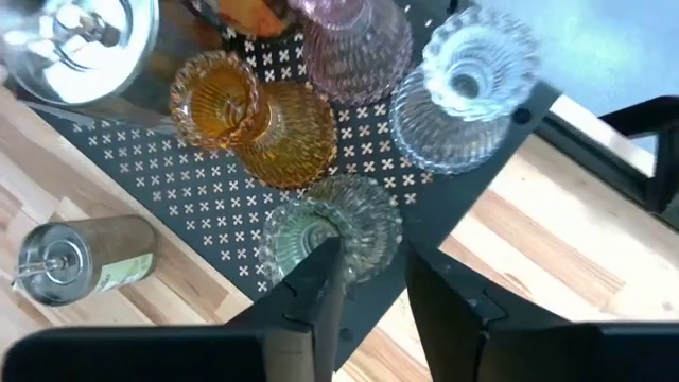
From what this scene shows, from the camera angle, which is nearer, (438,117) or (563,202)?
(438,117)

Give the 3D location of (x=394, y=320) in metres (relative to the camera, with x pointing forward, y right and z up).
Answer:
(0.341, 0.047, -0.127)

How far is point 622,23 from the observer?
0.996m

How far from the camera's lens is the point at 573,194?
1.030 ft

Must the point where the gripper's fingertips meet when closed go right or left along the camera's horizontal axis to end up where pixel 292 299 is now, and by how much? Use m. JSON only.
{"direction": "left", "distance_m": 0.021}

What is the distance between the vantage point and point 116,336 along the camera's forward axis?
0.034 meters

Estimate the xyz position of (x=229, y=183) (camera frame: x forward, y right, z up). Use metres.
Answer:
(0.223, -0.076, 0.006)

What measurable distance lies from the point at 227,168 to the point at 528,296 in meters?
0.290

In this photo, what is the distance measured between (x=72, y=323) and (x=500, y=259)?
0.481 m

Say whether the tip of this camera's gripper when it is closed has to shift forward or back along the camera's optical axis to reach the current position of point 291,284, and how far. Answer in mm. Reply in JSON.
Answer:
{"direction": "back", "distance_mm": 37}

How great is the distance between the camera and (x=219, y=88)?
13.1cm

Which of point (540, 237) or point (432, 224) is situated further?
point (540, 237)

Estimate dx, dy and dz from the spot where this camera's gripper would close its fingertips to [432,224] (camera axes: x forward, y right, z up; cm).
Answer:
(9.6, 4.0, 0.0)

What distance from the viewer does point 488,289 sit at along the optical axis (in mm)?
70

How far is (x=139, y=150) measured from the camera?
233 mm

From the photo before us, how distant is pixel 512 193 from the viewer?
32.2 centimetres

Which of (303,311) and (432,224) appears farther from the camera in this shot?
(432,224)

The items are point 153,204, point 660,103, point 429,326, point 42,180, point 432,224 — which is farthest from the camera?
point 42,180

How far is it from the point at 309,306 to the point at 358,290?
0.153 metres

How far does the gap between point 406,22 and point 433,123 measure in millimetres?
66

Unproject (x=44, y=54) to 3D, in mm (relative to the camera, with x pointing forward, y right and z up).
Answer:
(137, -121, 55)

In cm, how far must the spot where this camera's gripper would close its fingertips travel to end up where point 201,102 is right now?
8.8

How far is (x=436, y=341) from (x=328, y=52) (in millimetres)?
151

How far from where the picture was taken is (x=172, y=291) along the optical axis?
0.379 m

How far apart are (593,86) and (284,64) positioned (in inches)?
44.32

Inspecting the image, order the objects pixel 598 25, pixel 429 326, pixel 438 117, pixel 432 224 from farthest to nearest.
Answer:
pixel 598 25 → pixel 432 224 → pixel 438 117 → pixel 429 326

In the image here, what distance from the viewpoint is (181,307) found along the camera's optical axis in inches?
14.84
